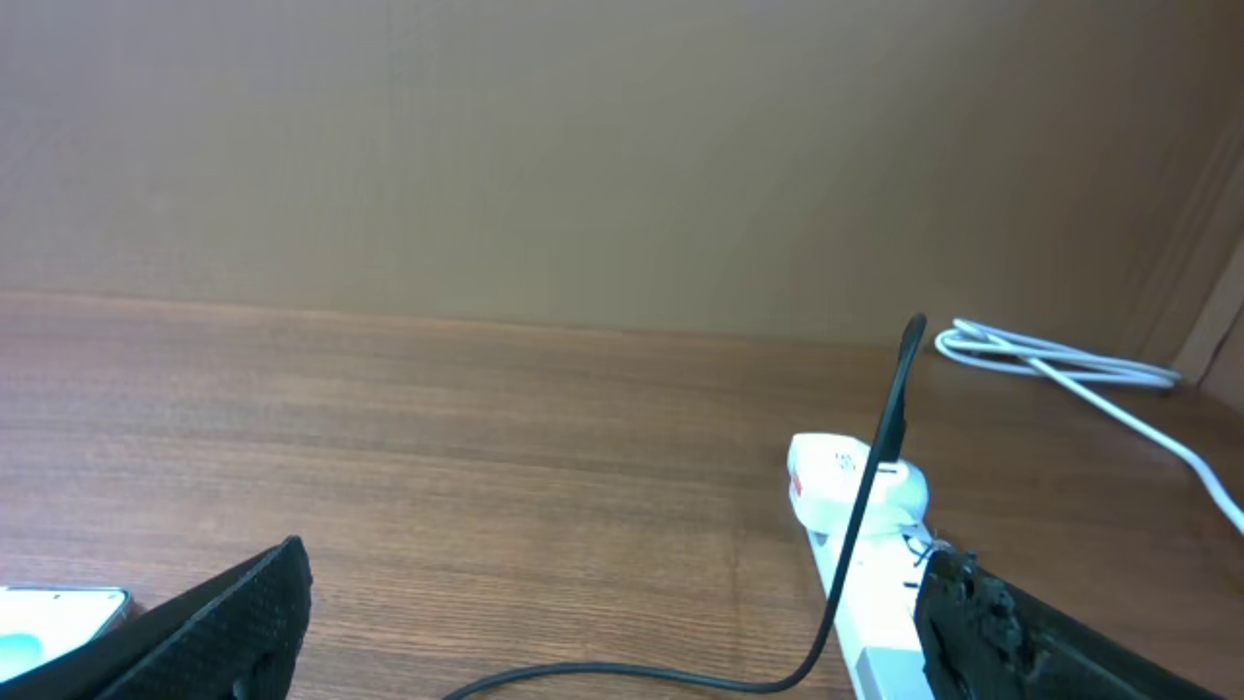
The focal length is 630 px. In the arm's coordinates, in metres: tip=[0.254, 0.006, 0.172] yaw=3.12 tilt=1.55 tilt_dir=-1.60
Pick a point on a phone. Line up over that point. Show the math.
Phone: at (53, 619)
Where the gripper would land: below the image
Gap right in the image ≈ -0.247 m
Gap up in the image ≈ 0.133 m
Image right, in the arm's axes = (cos(yaw), sin(yaw)) = (cos(3.12), sin(3.12)) = (-1.000, 0.022)
Image up, in the arm's axes = (-sin(yaw), cos(yaw)) = (-0.022, -1.000)
Move = gap right · image right + gap up · image up = -0.247 · (-1.000, 0.022) + 0.133 · (-0.022, -1.000) = (0.244, -0.138) m
Target = tip + move = (0.254, 0.006) + (0.244, -0.138) = (0.498, -0.132) m
Length of the move = √(0.244² + (-0.138)²) = 0.280 m
Lined up before the move (within 0.02 m)? 0.280 ≥ 0.02, so no
